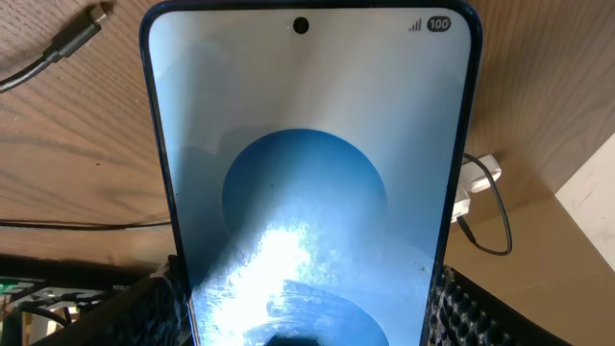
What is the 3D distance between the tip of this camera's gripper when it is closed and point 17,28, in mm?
175

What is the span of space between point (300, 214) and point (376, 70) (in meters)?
0.04

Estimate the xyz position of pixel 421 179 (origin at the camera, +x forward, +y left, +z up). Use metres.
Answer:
(0.073, -0.026, -0.001)

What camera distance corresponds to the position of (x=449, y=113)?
0.07 m

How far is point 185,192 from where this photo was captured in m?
0.08

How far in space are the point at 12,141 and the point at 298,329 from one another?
0.22 m

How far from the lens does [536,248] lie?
2.336 feet

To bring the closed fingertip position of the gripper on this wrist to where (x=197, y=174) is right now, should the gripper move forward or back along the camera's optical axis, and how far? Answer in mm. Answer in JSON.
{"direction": "back", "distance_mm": 20}

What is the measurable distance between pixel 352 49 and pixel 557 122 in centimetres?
45.8

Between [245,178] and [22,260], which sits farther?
[22,260]

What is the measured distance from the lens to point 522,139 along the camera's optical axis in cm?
41.2

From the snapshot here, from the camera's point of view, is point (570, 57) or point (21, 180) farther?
point (570, 57)

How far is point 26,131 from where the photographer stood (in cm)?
19.3

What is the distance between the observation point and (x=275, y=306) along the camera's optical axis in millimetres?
89

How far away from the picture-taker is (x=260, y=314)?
0.09 meters

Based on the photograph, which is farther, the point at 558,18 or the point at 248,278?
the point at 558,18

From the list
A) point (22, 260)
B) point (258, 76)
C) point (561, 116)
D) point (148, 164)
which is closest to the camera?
point (258, 76)

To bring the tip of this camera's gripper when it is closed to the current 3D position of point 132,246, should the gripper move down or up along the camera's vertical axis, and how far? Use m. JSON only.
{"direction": "down", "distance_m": 0.055}

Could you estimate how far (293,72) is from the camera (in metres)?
0.07

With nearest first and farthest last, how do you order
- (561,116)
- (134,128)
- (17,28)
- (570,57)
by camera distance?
(17,28), (134,128), (570,57), (561,116)

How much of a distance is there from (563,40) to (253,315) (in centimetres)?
31.9

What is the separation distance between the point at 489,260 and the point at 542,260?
10.6cm

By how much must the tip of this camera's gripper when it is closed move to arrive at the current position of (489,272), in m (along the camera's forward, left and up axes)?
(0.633, -0.422, -0.199)

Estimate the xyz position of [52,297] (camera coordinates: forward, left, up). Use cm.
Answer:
(36.3, 30.3, -14.6)

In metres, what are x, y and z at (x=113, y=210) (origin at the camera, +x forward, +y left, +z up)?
(0.298, 0.189, -0.036)

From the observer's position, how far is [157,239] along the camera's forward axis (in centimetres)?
37.4
